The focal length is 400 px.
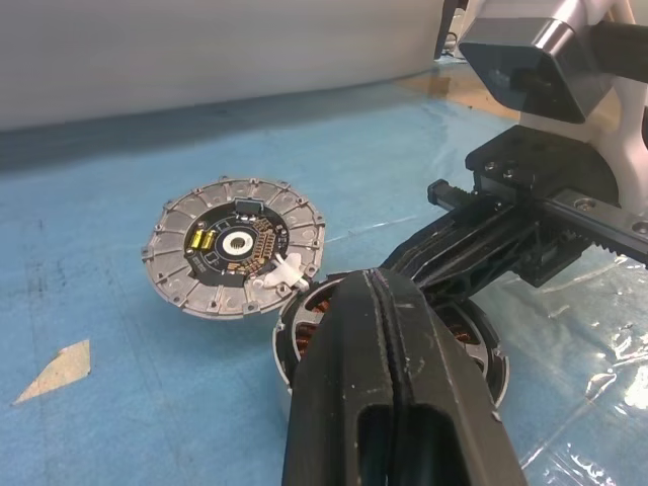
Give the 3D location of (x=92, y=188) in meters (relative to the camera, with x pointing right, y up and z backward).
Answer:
(-0.215, 0.052, -0.363)

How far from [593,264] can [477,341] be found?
159 mm

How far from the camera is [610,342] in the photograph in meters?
0.206

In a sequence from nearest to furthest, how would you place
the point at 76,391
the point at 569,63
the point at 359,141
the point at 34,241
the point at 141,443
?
the point at 569,63, the point at 141,443, the point at 76,391, the point at 34,241, the point at 359,141

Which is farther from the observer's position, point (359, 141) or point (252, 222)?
point (359, 141)

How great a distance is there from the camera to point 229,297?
0.631ft

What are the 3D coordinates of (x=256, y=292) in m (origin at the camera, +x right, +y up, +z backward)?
(-0.033, -0.023, -0.192)

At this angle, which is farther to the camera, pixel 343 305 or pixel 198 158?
pixel 198 158

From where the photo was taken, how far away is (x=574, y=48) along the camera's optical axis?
0.388 feet

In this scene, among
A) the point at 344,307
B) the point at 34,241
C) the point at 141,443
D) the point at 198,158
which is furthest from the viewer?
the point at 198,158

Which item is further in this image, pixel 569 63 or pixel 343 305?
pixel 569 63

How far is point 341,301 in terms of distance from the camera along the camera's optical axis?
3.21 inches

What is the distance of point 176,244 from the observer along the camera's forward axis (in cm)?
21.5

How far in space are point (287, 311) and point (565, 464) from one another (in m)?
0.126

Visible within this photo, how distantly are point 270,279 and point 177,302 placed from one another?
4.6 cm

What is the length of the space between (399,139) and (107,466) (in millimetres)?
441

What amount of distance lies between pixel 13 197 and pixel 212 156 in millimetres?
185

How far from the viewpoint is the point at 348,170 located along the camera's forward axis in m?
0.406

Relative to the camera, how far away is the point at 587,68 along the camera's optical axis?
124 millimetres

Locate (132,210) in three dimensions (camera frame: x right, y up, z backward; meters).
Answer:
(-0.162, 0.029, -0.330)

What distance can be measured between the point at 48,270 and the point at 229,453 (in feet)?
0.620

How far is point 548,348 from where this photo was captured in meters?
0.202

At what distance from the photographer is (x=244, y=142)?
18.79 inches
